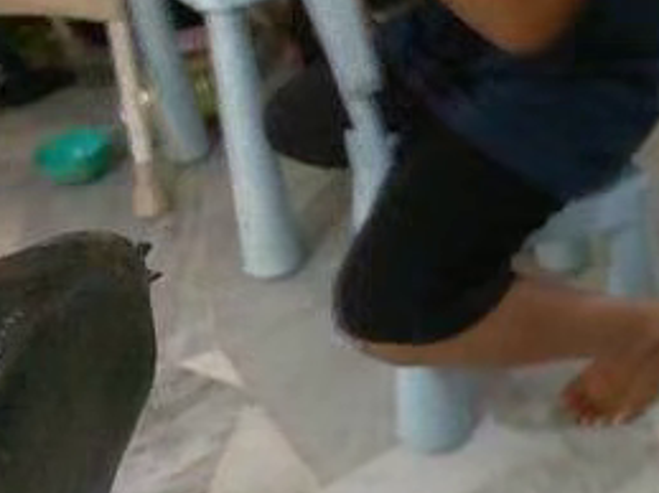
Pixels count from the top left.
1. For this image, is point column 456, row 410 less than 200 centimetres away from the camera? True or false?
true
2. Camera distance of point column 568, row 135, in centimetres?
95.2 centimetres
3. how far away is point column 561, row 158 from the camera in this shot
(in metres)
0.962 metres
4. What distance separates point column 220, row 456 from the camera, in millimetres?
1238 millimetres
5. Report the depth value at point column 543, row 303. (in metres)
1.001 metres
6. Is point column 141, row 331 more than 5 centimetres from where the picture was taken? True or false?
true
